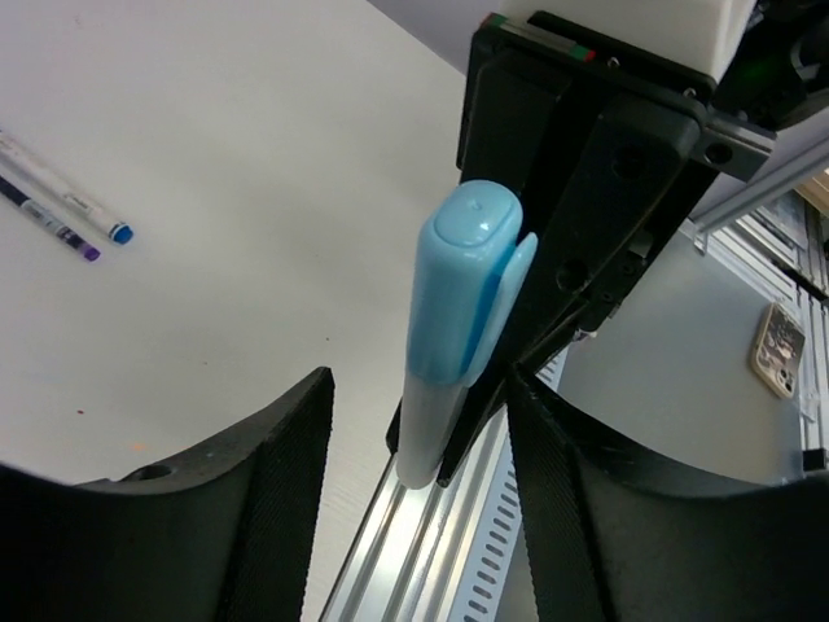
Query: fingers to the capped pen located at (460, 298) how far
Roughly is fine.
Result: Approximately 6cm.
